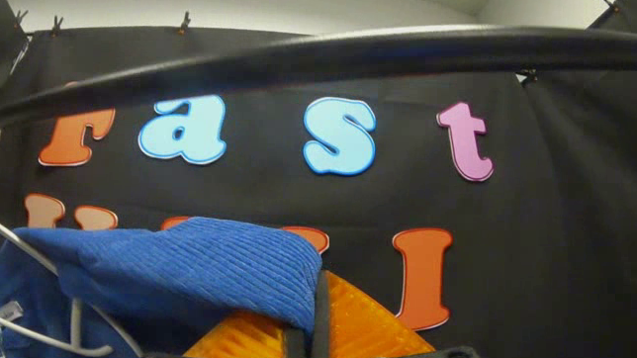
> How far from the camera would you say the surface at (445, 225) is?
It's about 0.755 m away.
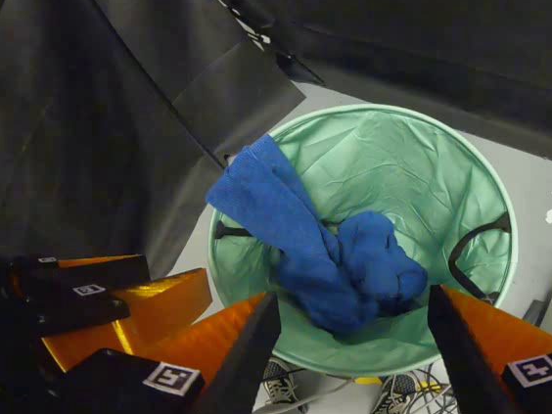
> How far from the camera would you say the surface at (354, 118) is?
It's about 0.392 m away.
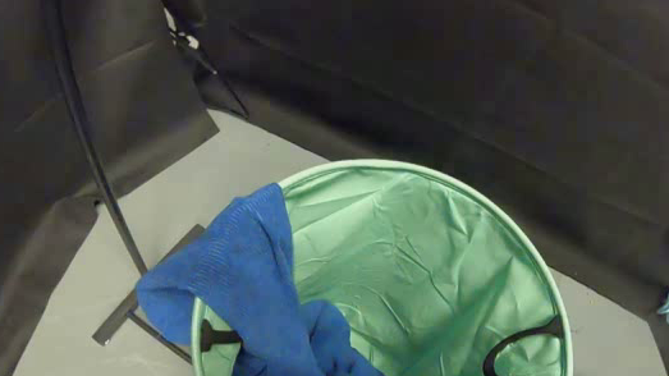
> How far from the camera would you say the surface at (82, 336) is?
It's about 0.588 m away.
